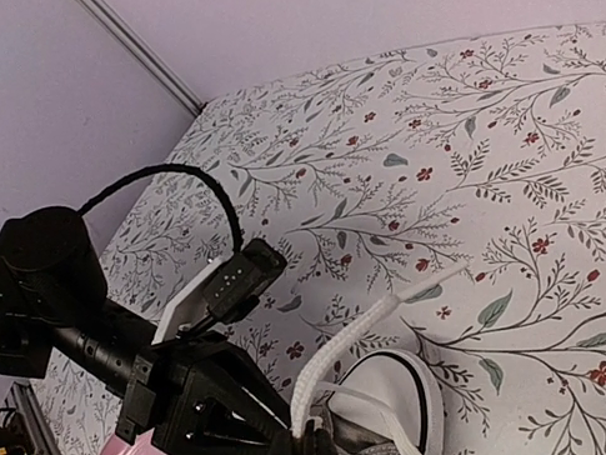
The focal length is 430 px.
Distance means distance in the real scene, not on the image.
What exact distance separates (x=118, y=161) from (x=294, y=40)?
457mm

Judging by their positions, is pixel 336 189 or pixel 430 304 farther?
pixel 336 189

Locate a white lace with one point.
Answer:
[329,356]

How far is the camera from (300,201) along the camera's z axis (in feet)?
1.578

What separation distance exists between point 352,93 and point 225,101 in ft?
1.212

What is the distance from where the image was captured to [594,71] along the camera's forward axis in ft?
1.075

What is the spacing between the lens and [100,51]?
30.90 inches

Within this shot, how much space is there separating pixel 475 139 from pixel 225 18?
496mm

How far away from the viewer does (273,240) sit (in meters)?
0.467

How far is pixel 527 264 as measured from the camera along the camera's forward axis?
275 millimetres

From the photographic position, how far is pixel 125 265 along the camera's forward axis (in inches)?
26.15

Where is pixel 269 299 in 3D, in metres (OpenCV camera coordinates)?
(-0.033, 0.071, 0.415)

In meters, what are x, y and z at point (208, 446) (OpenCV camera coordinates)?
(-0.059, 0.137, 0.238)

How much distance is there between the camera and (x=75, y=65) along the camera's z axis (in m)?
0.751

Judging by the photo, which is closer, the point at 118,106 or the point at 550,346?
the point at 550,346

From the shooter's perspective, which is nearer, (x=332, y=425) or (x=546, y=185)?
(x=332, y=425)

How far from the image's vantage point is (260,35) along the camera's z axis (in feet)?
2.193

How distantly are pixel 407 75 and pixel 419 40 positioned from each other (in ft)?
0.228
